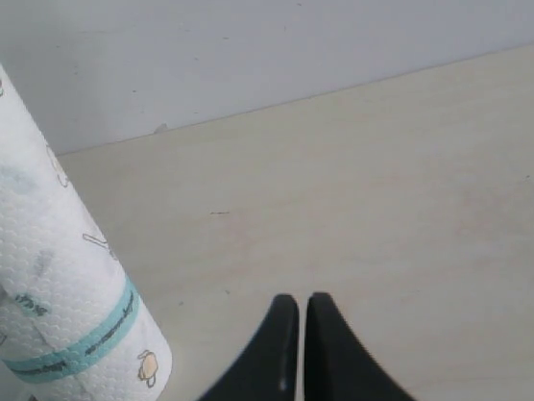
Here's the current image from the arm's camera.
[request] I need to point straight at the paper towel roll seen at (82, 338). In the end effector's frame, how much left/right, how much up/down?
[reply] left: 12.4 cm, down: 9.5 cm
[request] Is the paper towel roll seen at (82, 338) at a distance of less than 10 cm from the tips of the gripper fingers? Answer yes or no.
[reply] no
